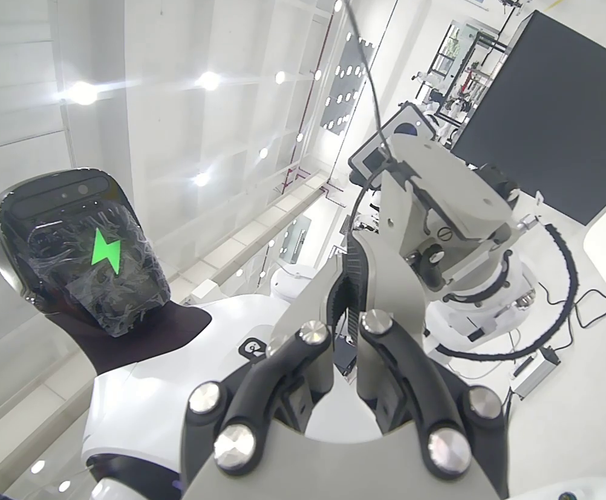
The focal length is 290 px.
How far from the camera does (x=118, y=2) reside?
266.2 cm

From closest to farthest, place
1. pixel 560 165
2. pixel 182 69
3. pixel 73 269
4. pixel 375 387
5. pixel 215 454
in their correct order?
pixel 215 454 → pixel 375 387 → pixel 73 269 → pixel 560 165 → pixel 182 69

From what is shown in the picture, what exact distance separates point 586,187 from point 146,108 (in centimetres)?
399.1

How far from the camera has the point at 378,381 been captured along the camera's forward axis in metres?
0.09

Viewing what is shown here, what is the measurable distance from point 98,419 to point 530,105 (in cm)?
176.3

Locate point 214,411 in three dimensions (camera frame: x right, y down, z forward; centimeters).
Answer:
(-2.0, 3.9, 7.1)

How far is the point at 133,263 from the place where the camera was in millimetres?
415

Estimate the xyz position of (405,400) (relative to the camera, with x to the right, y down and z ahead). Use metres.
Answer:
(0.026, 0.038, 0.069)

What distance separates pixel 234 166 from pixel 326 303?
5.25m

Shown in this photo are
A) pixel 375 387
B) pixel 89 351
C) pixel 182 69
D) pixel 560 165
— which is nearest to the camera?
pixel 375 387

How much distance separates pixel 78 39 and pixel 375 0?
4967 mm

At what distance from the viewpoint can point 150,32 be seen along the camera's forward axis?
9.837 ft

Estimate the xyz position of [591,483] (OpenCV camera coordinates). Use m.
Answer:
(0.672, 0.552, 0.549)

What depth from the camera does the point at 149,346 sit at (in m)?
0.40

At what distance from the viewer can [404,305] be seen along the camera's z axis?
9.4cm

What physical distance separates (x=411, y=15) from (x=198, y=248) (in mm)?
5616

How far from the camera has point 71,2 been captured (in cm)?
242.3

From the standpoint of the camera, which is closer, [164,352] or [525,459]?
[164,352]

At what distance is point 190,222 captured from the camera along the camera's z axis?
4.87 metres

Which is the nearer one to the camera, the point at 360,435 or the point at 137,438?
the point at 137,438

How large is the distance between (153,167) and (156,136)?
381 mm

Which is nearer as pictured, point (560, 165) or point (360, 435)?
point (360, 435)

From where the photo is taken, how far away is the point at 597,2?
2.60 metres
